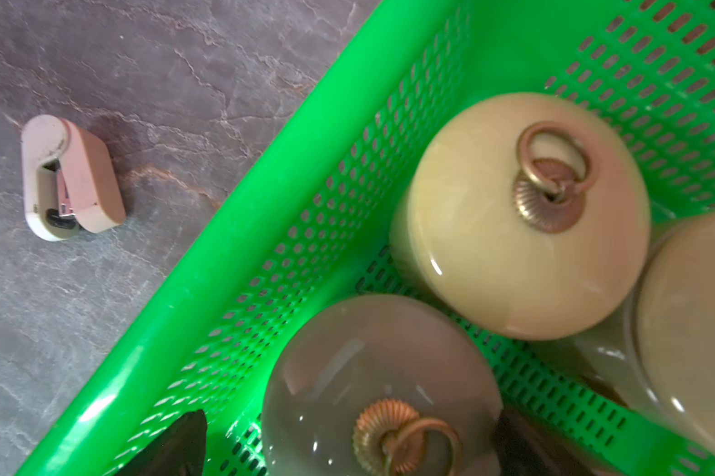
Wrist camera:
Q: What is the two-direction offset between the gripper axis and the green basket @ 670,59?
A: right by 14.5 cm / up by 10.0 cm
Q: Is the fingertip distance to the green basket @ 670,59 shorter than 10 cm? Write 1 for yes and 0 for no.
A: 0
